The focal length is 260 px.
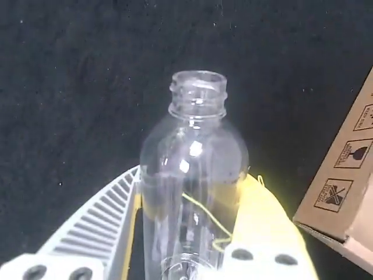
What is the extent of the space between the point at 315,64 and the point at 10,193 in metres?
0.242

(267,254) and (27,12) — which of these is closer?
(267,254)

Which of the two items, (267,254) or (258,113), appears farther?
(258,113)

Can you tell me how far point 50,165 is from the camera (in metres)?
0.180

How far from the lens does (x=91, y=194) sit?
0.592 ft

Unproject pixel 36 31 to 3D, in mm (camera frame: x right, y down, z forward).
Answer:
(-102, -74, 188)

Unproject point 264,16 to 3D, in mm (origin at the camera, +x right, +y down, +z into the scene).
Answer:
(68, -95, 212)

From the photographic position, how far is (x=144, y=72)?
0.639 ft

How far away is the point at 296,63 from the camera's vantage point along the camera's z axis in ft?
0.692

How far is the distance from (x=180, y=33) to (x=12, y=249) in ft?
0.620

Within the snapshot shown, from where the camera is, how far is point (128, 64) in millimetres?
194

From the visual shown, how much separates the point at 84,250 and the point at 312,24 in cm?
23.1

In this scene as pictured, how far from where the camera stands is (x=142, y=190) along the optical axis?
0.377 feet

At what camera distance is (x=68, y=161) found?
181mm

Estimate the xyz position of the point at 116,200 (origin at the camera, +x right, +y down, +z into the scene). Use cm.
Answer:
(-2.5, 2.5, 10.5)

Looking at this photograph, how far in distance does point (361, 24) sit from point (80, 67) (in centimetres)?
23.1

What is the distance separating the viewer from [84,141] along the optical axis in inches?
7.24

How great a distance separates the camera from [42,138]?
18.1 cm

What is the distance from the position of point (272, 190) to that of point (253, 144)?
36mm

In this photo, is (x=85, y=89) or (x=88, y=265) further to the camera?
(x=85, y=89)

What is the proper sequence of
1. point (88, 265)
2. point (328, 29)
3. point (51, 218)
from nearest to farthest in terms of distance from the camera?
1. point (88, 265)
2. point (51, 218)
3. point (328, 29)

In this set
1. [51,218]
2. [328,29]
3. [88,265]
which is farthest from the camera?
[328,29]

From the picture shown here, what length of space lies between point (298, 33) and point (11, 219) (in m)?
0.250
